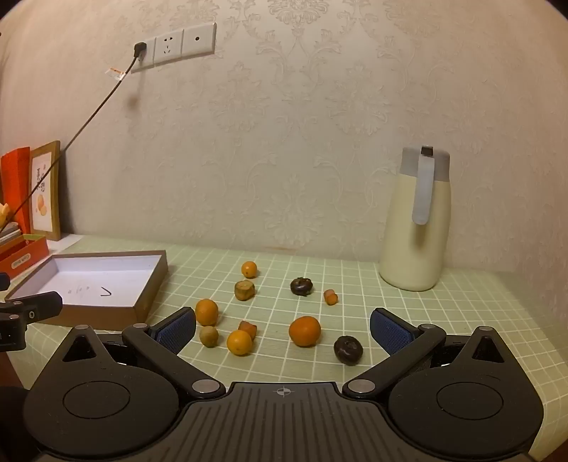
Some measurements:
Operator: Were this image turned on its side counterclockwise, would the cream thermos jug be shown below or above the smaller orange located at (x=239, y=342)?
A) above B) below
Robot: A)
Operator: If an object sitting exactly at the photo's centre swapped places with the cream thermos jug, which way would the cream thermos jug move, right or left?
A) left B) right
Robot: A)
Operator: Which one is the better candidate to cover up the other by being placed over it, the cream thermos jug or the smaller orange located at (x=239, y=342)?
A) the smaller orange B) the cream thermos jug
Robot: B)
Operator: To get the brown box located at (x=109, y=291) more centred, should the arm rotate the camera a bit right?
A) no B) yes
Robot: A)
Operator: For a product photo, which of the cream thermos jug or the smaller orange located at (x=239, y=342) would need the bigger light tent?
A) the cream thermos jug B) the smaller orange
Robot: A)
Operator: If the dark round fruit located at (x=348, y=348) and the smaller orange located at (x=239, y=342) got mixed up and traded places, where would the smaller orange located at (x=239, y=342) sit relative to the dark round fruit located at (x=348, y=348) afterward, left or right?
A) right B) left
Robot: A)
